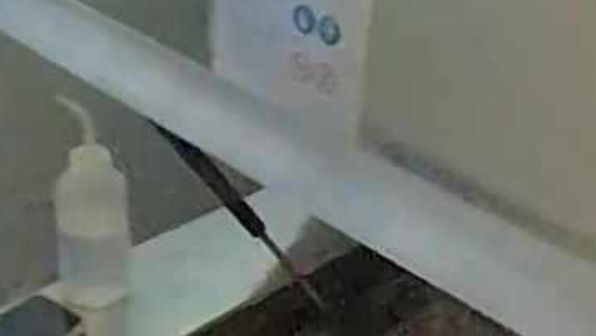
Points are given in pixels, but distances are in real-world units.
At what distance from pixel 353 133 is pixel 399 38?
130mm

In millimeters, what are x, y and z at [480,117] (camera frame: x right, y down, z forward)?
(187, -52, 1059)

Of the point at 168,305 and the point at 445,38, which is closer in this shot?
the point at 445,38

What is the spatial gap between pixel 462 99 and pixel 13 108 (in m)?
0.466

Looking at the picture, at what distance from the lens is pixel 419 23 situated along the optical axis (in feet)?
3.282

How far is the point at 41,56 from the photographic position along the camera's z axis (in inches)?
40.66

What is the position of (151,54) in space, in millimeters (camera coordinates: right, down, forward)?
(-157, -121, 1107)

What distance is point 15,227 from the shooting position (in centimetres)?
115.2

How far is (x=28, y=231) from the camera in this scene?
3.787 feet

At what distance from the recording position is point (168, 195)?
1.217 m

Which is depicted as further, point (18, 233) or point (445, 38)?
point (18, 233)

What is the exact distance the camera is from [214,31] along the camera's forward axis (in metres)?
1.074

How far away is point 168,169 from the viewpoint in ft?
3.872

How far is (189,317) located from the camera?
1.103 m

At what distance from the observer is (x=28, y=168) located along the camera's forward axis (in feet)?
3.634

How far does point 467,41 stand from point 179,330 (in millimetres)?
422

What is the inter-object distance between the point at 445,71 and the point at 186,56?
0.905ft

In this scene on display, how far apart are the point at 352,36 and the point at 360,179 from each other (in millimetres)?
181

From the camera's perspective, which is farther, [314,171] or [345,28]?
[314,171]

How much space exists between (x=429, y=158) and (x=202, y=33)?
0.902 ft

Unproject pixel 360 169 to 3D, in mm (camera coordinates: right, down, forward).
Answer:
(68, 2, 1128)
